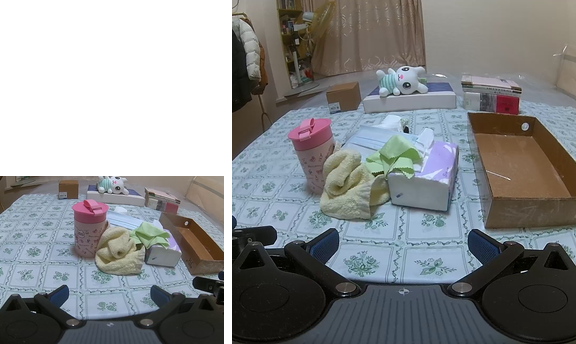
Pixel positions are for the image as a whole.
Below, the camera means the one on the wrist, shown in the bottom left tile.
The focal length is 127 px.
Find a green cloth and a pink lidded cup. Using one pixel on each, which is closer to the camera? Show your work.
Green cloth: pixel (149, 234), depth: about 33.5 cm
Pink lidded cup: pixel (89, 227), depth: about 29.4 cm
Compare the depths: 29.4 < 33.5
Closer to the camera: pink lidded cup
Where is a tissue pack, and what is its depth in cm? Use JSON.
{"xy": [164, 253], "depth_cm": 32.5}
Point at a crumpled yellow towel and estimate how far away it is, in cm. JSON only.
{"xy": [118, 251], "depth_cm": 29.8}
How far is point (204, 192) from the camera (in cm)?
120.9
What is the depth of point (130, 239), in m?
0.326
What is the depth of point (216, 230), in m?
0.782
